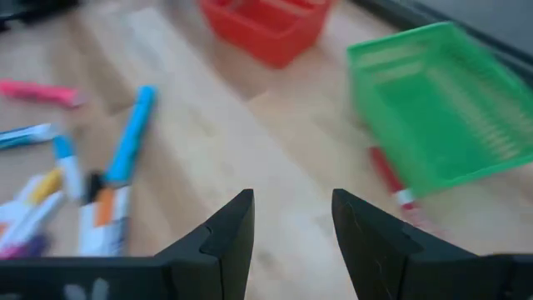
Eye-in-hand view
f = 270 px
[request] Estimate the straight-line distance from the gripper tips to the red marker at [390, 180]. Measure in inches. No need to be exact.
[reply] The gap from the gripper tips to the red marker at [390, 180] is around 6 inches.
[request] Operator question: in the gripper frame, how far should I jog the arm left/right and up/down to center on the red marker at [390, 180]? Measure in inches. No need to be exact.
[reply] In the gripper's frame, pointing the fingers straight at the red marker at [390, 180] calls for a shift of 4 inches to the right and 2 inches down.
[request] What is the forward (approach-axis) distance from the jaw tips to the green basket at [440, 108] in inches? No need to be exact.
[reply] The forward distance from the fingertips along the gripper's pointing direction to the green basket at [440, 108] is 7 inches.
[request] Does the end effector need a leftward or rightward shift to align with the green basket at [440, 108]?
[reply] With respect to the fingers, the green basket at [440, 108] is located on the right.
